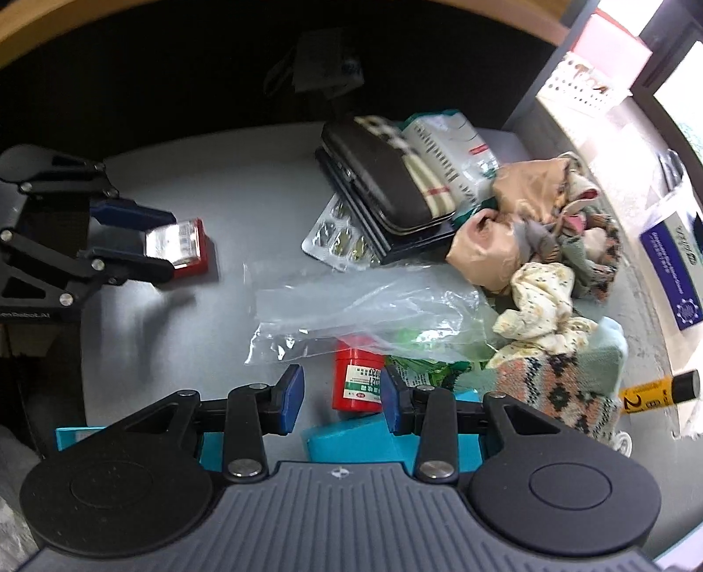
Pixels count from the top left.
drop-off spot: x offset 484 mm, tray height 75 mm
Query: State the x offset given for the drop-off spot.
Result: The x offset for the drop-off spot is 484 mm.
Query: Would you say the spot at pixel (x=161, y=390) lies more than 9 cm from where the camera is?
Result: yes
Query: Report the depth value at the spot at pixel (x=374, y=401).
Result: 16.8 cm
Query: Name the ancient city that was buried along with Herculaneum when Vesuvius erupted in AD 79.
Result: Pompeii
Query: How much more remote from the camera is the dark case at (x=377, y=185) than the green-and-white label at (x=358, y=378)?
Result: 2.7 cm
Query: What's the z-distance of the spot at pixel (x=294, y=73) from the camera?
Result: 61.0 cm
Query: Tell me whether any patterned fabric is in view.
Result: Yes, on the right
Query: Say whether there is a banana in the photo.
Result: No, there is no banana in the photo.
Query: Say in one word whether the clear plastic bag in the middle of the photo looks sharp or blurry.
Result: Sharp
